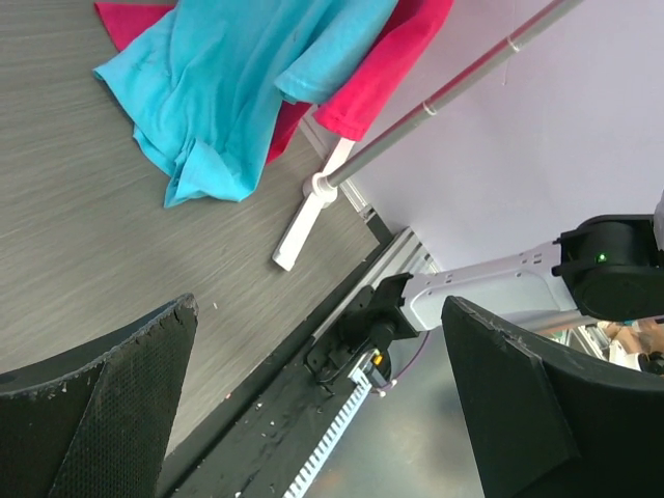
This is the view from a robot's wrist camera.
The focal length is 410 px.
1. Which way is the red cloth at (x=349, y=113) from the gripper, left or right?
right
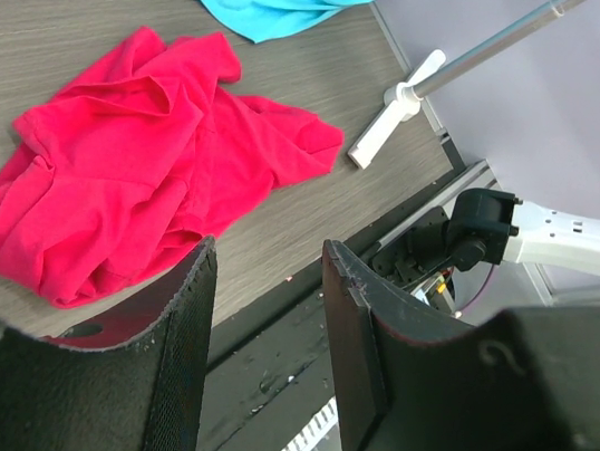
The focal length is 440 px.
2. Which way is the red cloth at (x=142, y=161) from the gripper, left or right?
left
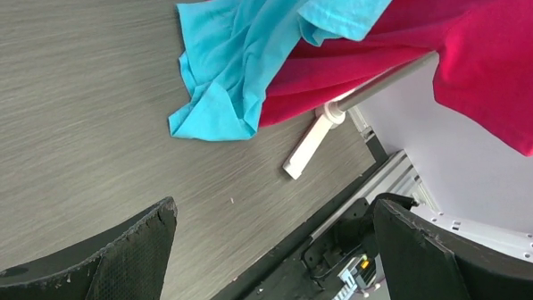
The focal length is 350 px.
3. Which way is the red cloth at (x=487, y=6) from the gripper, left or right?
right
